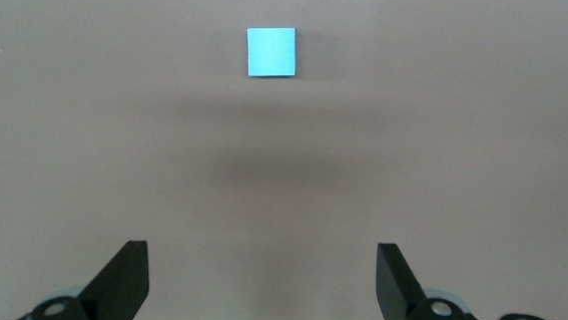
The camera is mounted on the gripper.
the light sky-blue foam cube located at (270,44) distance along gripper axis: 0.343 metres.
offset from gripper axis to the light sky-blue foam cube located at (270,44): 0.013 metres to the left; 0.108 metres up.
